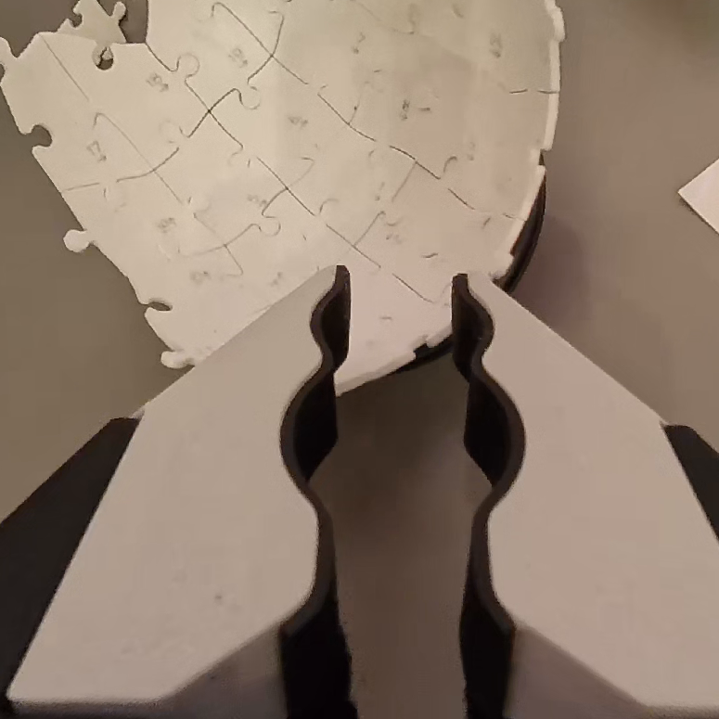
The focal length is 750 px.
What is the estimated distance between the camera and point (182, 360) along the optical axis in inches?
6.68

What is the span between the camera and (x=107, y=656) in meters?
0.068

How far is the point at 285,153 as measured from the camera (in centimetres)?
19.7

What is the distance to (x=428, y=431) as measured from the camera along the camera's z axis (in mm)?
185

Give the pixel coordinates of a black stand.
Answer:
(525, 246)

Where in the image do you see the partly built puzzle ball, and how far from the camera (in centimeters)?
(313, 116), 19.3 centimeters
